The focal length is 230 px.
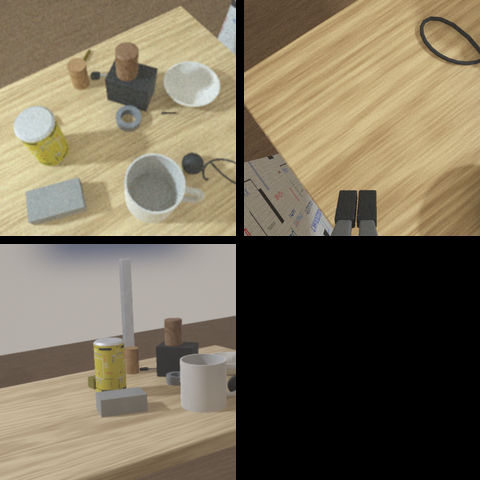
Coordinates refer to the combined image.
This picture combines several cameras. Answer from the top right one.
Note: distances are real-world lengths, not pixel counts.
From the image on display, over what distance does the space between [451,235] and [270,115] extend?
0.703 ft

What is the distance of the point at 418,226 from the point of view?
8.93 inches

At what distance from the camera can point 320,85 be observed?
0.761 feet

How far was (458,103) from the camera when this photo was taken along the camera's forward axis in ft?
0.78

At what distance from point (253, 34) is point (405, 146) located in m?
1.20

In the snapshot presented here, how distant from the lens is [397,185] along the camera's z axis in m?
0.23

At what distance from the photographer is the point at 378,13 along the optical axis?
0.24 meters

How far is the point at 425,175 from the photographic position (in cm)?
23.1

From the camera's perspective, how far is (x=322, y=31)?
0.24 meters

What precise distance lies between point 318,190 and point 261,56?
1118mm

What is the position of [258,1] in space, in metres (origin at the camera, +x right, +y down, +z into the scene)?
(-0.520, -0.589, 1.194)

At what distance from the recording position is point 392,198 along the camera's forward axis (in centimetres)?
22.7

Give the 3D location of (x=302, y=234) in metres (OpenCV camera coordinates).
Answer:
(-0.188, 0.372, 0.745)

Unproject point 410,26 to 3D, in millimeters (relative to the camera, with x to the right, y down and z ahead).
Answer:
(51, -97, 242)

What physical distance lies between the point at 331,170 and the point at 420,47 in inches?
6.10

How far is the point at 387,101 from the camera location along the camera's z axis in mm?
235
